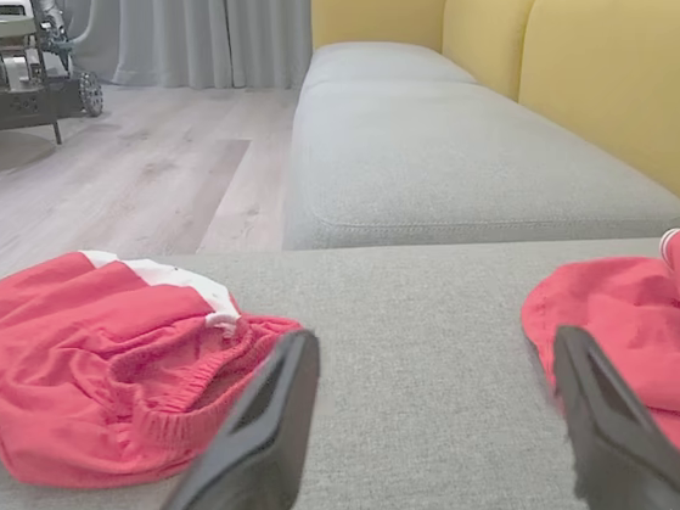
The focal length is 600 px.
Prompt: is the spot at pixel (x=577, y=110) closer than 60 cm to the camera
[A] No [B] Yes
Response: [A] No

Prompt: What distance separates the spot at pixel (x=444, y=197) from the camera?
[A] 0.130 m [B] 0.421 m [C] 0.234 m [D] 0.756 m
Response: [D] 0.756 m

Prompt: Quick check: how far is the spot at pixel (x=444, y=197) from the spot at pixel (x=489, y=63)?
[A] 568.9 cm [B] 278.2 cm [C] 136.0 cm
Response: [C] 136.0 cm

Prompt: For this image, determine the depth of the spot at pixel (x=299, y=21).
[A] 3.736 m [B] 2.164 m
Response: [A] 3.736 m

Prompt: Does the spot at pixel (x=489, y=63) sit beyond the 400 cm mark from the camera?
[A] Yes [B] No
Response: [B] No

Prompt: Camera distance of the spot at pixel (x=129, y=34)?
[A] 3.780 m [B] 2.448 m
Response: [A] 3.780 m

